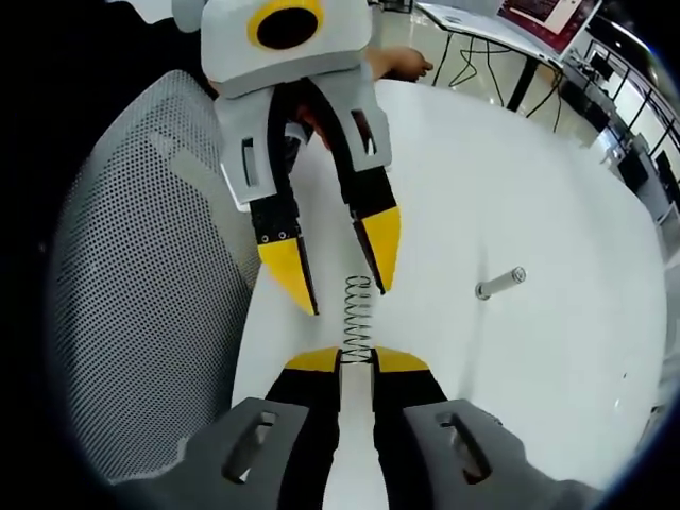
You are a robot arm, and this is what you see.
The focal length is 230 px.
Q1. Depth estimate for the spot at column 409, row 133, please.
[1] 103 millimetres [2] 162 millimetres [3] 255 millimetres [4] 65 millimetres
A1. [3] 255 millimetres

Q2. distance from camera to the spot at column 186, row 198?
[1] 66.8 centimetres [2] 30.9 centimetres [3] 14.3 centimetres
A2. [3] 14.3 centimetres

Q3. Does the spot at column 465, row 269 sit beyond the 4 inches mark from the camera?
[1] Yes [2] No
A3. [1] Yes

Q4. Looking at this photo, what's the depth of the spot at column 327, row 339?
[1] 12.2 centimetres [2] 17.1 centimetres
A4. [2] 17.1 centimetres

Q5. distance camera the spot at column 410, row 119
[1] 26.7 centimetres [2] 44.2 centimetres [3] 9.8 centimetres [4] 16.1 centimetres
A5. [1] 26.7 centimetres

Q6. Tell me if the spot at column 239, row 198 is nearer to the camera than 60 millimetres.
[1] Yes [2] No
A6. [2] No

